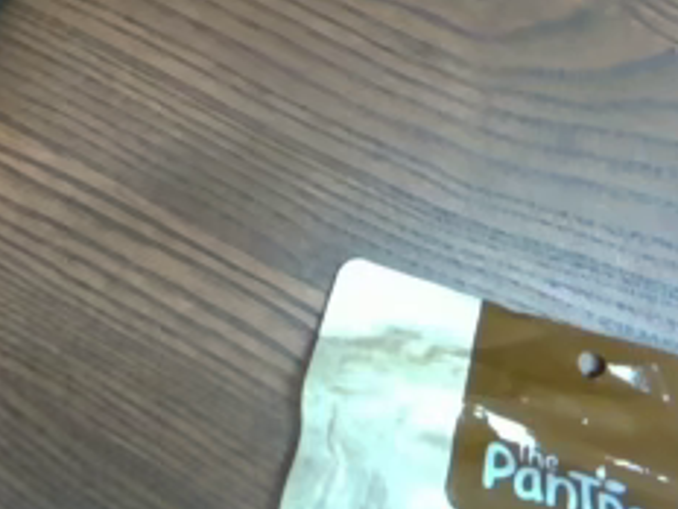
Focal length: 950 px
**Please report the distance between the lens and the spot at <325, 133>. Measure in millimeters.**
Somewhere near 308mm.

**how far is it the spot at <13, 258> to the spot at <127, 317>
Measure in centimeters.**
Straight line: 4.2cm.

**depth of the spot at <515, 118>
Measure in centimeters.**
It's roughly 31.3cm from the lens.

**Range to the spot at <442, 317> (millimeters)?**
300mm or so.

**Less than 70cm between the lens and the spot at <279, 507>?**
yes

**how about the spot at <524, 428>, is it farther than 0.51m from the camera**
no

